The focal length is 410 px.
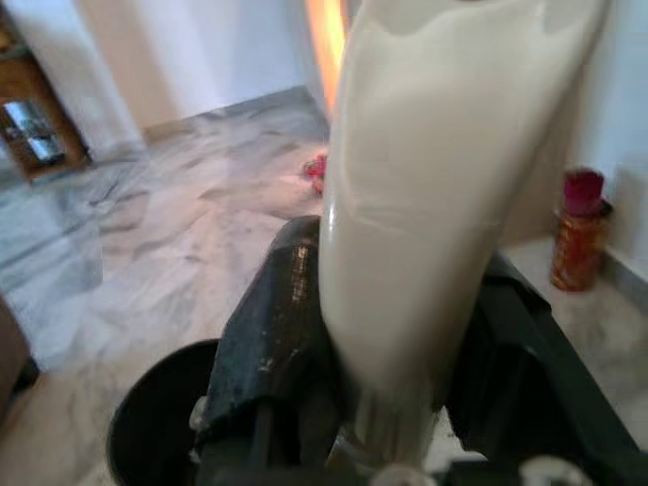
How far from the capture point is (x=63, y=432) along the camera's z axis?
0.969m

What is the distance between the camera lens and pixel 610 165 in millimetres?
908

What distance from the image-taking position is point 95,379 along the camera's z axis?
108.0cm

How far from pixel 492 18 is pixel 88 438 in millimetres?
1160

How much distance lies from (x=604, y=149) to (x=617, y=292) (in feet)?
1.102

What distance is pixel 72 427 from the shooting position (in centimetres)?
97.6

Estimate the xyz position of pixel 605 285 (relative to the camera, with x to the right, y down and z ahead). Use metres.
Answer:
(0.677, 0.116, 0.988)

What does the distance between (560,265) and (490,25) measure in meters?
1.050

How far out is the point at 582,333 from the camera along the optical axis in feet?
2.961

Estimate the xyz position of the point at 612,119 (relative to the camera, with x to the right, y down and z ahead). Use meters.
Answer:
(0.611, -0.249, 0.874)

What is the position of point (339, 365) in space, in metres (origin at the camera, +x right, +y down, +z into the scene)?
(0.003, 0.022, 0.071)

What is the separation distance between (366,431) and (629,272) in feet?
3.563

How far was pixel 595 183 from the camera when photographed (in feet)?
2.825

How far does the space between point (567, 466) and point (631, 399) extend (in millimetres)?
956

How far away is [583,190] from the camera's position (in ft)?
2.832

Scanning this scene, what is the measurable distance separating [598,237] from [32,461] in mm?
1353

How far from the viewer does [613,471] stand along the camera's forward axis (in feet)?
0.330

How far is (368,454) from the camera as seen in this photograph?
0.238ft
